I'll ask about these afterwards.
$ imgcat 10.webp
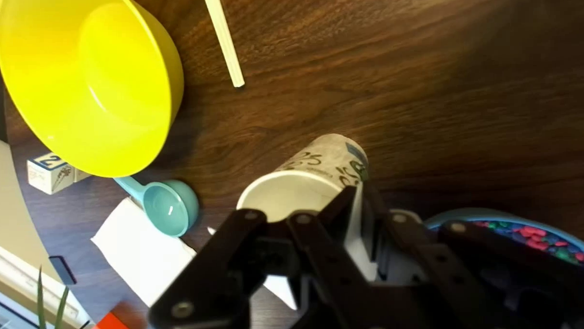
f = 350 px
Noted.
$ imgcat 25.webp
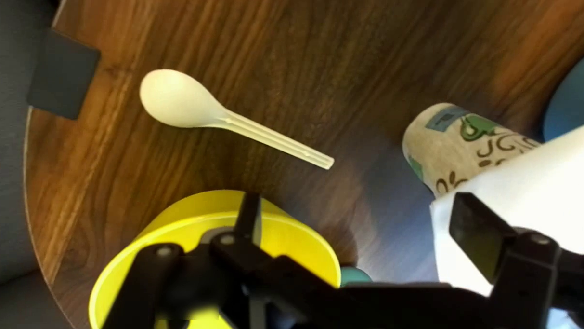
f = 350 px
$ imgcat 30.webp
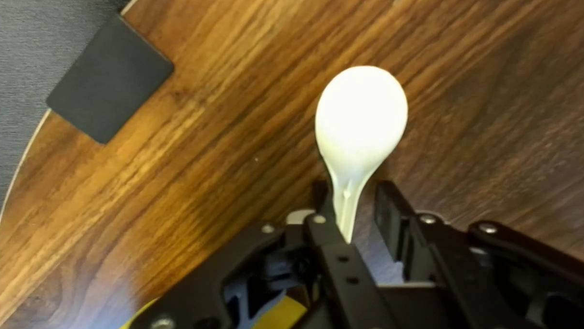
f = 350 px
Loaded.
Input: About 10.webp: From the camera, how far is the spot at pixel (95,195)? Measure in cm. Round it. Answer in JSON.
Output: {"estimate_cm": 44}
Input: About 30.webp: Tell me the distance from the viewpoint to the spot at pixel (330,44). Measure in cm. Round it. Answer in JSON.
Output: {"estimate_cm": 14}
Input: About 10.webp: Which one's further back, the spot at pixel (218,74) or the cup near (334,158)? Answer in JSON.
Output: {"estimate": "spot at pixel (218,74)"}
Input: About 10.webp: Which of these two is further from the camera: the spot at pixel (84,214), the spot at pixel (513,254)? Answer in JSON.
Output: {"estimate": "spot at pixel (84,214)"}
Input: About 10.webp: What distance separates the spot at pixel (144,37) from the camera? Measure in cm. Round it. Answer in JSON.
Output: {"estimate_cm": 33}
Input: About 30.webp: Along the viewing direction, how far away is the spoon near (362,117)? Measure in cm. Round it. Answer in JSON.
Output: {"estimate_cm": 14}
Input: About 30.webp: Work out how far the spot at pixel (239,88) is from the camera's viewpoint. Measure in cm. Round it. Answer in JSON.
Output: {"estimate_cm": 14}
